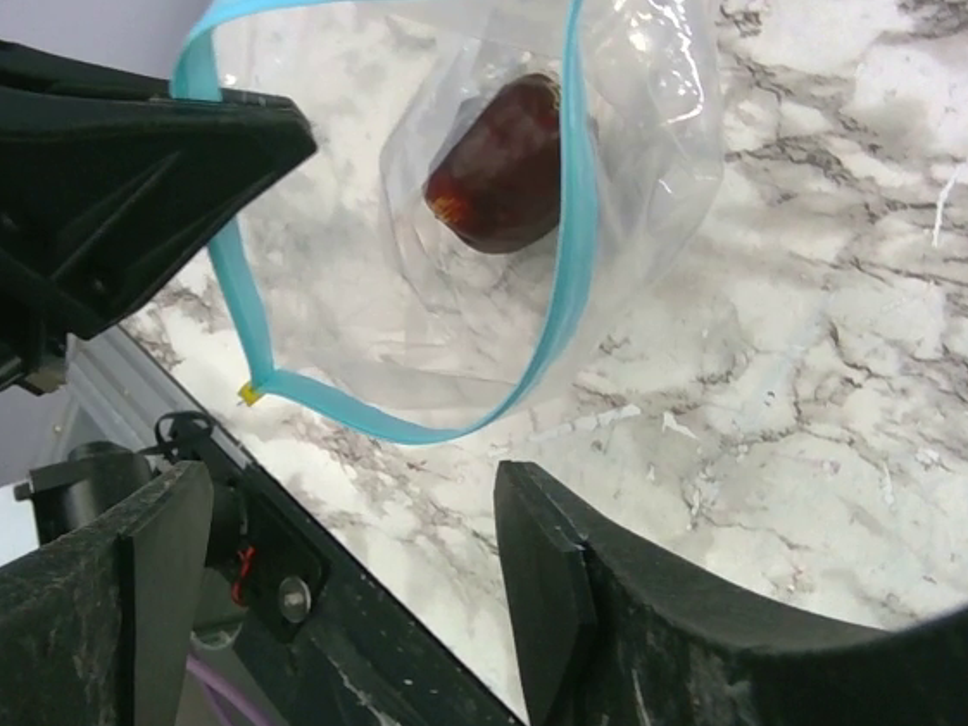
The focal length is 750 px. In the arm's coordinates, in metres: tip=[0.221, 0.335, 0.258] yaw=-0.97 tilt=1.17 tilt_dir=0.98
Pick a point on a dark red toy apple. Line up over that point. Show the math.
Dark red toy apple: pixel (492, 188)
Where the gripper would land: (729, 485)
Error right in the image ≈ -0.068 m
Error up in the image ≈ 0.132 m
Image right, in the arm's axes = (cos(yaw), sin(yaw)) = (cos(-0.97), sin(-0.97)) = (0.565, -0.825)
Image up, in the arm's axes = (-sin(yaw), cos(yaw)) = (0.825, 0.565)
Move = error right × image right + error up × image up = -0.068 × (0.565, -0.825) + 0.132 × (0.825, 0.565) = (0.070, 0.131) m
Goal = tip + move = (0.221, 0.335) + (0.070, 0.131) = (0.291, 0.466) m
Length of the move = √(0.070² + 0.131²) = 0.149 m
Already lined up (within 0.02 m)? 0.149 ≥ 0.02, so no
